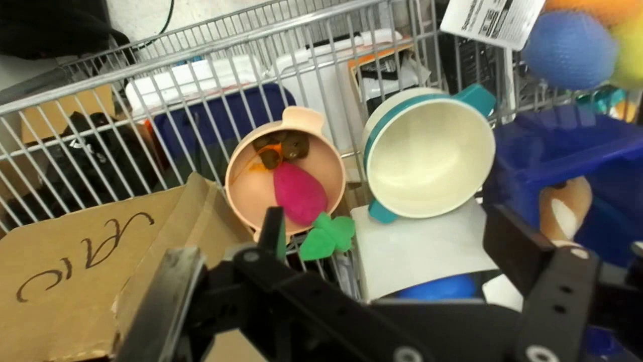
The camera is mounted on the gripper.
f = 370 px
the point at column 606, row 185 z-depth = 0.369 m
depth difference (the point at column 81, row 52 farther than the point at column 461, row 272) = 0.568 m
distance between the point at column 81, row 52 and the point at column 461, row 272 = 0.986 m
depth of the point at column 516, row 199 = 0.319 m
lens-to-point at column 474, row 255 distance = 0.337 m
